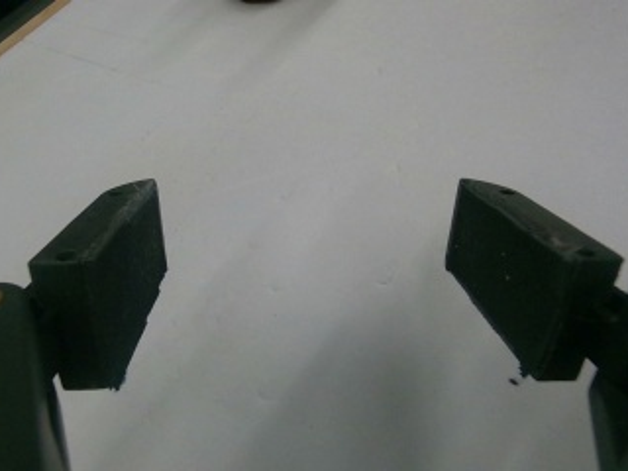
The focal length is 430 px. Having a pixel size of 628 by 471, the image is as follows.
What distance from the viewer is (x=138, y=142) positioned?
0.710 feet

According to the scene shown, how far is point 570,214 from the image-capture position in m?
0.14

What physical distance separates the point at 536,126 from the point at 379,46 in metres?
0.09

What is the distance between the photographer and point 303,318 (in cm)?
13.8

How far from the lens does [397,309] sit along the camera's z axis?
133mm

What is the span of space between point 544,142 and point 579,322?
0.318 feet

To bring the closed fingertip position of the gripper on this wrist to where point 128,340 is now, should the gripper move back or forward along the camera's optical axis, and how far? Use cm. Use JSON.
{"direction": "back", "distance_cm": 2.2}

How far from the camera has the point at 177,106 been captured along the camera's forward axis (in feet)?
0.74

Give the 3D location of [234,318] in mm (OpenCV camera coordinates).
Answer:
(-27, 28, 144)

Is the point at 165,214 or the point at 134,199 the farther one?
the point at 165,214

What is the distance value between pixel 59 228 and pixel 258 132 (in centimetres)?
10.5

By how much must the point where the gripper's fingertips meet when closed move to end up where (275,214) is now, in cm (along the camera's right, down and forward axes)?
(-1.2, -0.4, 5.8)

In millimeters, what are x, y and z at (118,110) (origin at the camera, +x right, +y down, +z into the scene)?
(-113, -72, 239)

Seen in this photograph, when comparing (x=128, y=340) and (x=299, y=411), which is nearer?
(x=128, y=340)

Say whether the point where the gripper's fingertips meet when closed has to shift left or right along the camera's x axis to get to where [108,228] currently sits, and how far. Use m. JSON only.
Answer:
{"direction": "left", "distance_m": 0.038}

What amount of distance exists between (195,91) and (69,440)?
176 mm

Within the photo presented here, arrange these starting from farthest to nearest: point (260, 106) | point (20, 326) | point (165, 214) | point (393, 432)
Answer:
1. point (260, 106)
2. point (165, 214)
3. point (393, 432)
4. point (20, 326)

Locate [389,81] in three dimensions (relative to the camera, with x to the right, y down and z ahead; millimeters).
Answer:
(33, -69, 192)

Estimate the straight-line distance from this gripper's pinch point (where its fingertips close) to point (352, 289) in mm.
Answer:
42

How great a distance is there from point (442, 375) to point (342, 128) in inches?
4.27

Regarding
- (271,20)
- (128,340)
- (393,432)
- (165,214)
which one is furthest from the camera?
(271,20)

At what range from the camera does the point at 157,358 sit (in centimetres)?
14.3

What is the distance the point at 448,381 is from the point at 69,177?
0.20 m

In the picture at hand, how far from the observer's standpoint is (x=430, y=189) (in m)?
0.15

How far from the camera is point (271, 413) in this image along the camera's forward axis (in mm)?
124

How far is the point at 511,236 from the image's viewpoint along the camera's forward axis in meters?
0.09

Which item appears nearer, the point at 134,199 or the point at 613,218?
the point at 134,199
